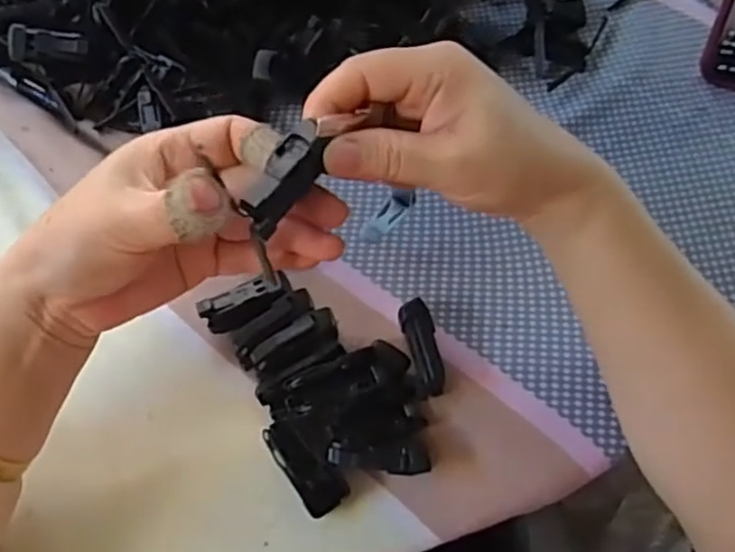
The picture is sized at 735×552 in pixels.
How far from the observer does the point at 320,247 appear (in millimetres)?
276

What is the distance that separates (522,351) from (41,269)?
233mm

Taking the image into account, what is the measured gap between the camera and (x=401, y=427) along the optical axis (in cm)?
32.5

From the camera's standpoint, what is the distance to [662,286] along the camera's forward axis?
30.3 cm

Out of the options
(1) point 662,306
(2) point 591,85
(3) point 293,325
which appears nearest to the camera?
(1) point 662,306

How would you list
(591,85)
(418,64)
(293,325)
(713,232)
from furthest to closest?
(591,85) > (713,232) > (293,325) > (418,64)

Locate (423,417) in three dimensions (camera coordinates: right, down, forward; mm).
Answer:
(26, 67, 342)

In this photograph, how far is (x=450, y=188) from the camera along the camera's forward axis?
0.27 meters

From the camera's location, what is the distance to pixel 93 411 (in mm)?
340

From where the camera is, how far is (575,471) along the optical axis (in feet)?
1.11

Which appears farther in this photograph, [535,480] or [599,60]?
[599,60]

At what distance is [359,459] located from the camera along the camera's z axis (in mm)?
320

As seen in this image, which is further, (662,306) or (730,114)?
(730,114)

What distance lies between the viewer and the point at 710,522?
325 mm

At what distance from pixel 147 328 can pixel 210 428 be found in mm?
64

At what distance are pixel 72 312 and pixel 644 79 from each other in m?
0.38

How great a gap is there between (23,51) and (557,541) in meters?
0.61

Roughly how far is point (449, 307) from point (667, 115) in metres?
0.20

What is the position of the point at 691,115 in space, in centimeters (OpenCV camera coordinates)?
(20.5, -10.4, 44.9)

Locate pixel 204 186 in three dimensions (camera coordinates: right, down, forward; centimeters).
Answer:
(-5.5, -3.0, 22.7)

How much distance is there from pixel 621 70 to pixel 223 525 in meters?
0.37

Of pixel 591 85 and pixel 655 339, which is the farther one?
pixel 591 85

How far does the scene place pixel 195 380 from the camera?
0.35 m
